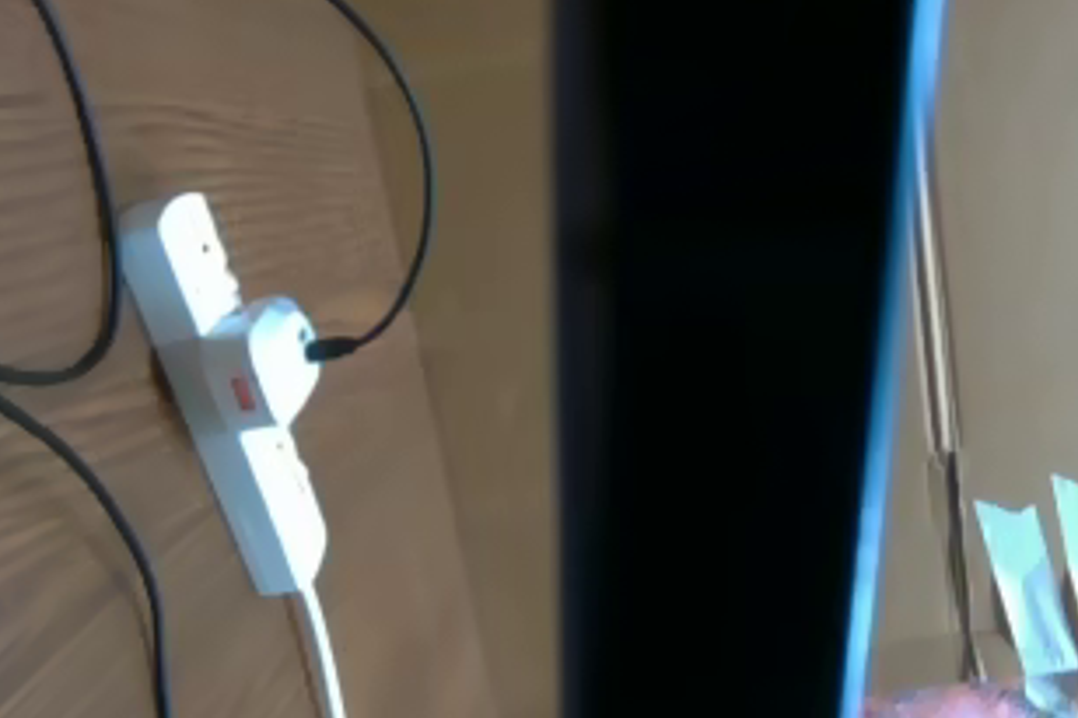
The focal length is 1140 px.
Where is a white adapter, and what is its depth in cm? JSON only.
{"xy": [232, 344], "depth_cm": 51.1}
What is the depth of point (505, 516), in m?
1.031
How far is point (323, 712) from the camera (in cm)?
65.2
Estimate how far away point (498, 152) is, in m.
0.955
